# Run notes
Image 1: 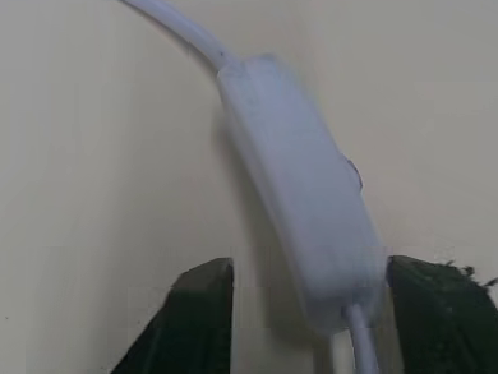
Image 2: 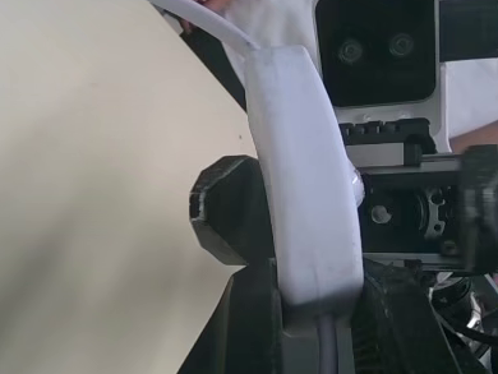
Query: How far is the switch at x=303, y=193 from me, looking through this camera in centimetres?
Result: 8.4
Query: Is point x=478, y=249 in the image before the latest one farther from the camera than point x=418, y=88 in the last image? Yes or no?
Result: no
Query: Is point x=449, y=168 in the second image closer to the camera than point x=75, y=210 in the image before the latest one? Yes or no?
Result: no
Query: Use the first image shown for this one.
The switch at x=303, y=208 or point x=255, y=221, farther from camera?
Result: point x=255, y=221
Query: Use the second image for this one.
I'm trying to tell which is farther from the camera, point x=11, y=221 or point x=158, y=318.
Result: point x=158, y=318
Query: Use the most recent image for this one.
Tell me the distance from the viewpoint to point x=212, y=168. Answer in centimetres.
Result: 14.7
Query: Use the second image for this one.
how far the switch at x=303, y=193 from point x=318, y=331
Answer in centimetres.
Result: 2.3
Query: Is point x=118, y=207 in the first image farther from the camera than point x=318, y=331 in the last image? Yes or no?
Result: yes
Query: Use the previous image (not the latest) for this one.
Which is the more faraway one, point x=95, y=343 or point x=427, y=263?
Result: point x=95, y=343
